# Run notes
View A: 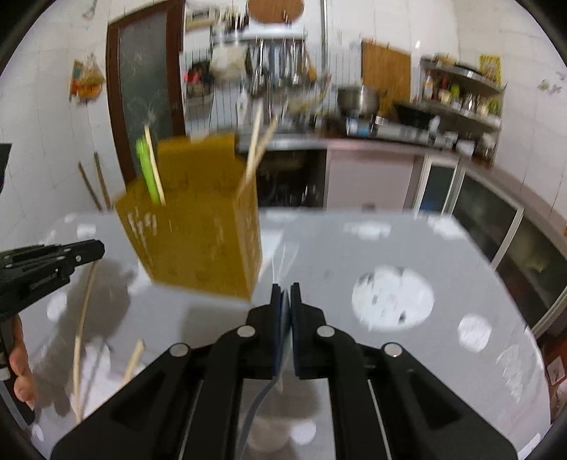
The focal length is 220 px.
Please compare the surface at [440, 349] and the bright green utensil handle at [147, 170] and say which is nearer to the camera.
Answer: Of the two, the surface at [440, 349] and the bright green utensil handle at [147, 170], the one nearest the camera is the surface at [440, 349].
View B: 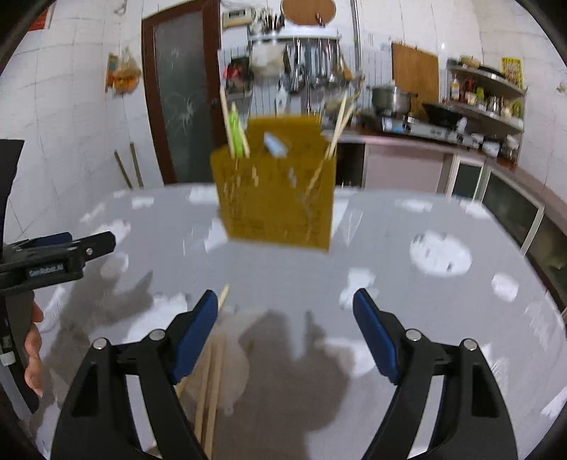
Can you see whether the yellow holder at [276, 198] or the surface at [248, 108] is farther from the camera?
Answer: Between the yellow holder at [276, 198] and the surface at [248, 108], the more distant from the lens is the surface at [248, 108].
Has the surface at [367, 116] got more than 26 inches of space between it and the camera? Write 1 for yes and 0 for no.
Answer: 1
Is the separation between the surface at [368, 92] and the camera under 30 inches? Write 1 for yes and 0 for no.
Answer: 0
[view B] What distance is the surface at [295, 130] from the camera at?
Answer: The surface at [295, 130] appears at a camera distance of 10.9 inches.
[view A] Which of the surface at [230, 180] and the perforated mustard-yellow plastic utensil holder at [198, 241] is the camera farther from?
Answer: Between the surface at [230, 180] and the perforated mustard-yellow plastic utensil holder at [198, 241], the greater distance from the camera belongs to the surface at [230, 180].
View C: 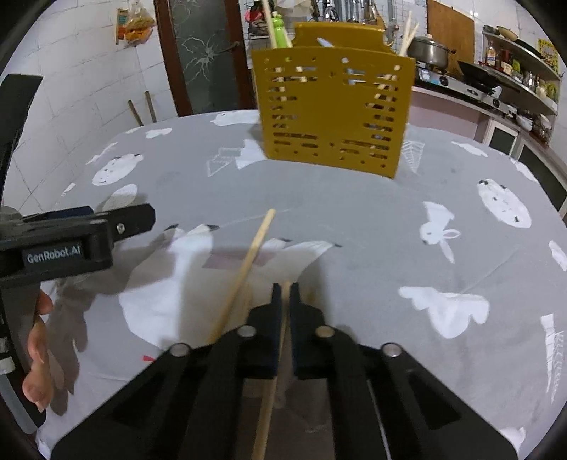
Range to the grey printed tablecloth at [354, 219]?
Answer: The grey printed tablecloth at [354, 219] is at a depth of 6.7 inches.
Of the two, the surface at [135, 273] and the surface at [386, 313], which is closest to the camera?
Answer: Between the surface at [386, 313] and the surface at [135, 273], the nearer to the camera turns out to be the surface at [386, 313].
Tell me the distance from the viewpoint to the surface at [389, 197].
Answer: The surface at [389, 197] appears at a camera distance of 7.3 inches.
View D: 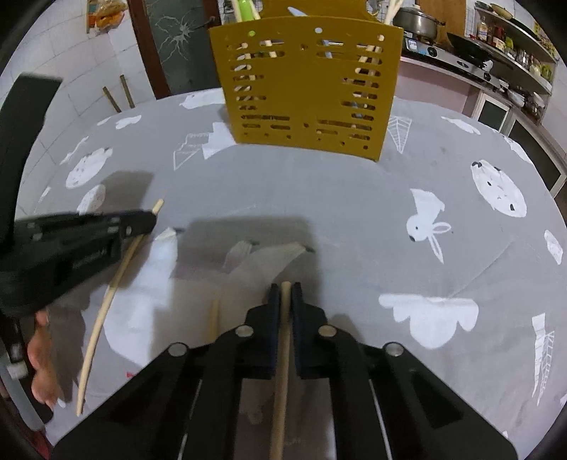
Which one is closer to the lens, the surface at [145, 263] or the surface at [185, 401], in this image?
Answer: Between the surface at [145, 263] and the surface at [185, 401], the one closer to the camera is the surface at [185, 401].
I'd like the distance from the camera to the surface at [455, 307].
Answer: The distance between the camera and the surface at [455, 307] comes out to 4.2 inches.
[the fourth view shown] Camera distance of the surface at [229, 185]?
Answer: The z-distance from the camera to the surface at [229, 185] is 7.0 inches.
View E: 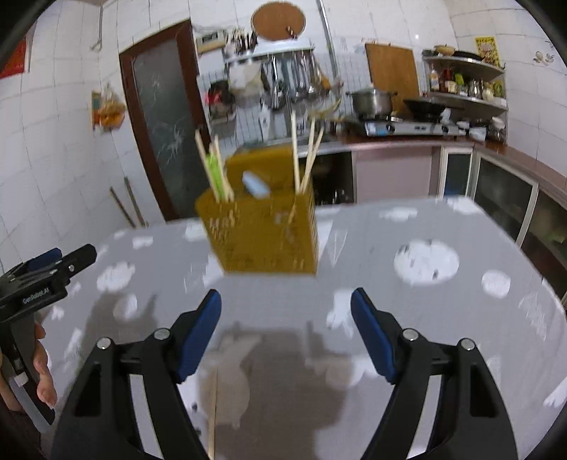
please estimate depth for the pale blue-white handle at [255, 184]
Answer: From the lens, the pale blue-white handle at [255, 184] is about 11.6 inches away.
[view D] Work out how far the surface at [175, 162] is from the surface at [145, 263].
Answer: From the surface at [175, 162] to the surface at [145, 263] it is 4.6 inches.
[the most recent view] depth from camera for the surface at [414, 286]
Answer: Seen from the camera, the surface at [414, 286] lies at a depth of 9.6 inches.
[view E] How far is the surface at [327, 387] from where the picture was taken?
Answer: Relative to the camera, the surface at [327, 387] sits at a depth of 6.6 inches.
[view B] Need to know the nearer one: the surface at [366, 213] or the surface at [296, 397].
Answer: The surface at [366, 213] and the surface at [296, 397] differ in depth, and the closer of them is the surface at [296, 397].
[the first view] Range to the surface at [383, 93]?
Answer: The distance between the camera and the surface at [383, 93] comes out to 36.9 inches.
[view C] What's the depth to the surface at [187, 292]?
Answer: Looking through the camera, the surface at [187, 292] is about 5.4 inches away.
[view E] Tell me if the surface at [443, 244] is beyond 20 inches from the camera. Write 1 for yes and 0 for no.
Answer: 0
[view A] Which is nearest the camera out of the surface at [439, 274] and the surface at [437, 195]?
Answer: The nearer to the camera, of the surface at [439, 274] and the surface at [437, 195], is the surface at [439, 274].
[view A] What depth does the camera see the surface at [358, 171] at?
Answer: Measured from the camera, the surface at [358, 171] is 40.7 inches away.
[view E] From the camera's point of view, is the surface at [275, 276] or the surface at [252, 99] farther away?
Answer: In terms of distance to the camera, between the surface at [252, 99] and the surface at [275, 276] the larger belongs to the surface at [252, 99].
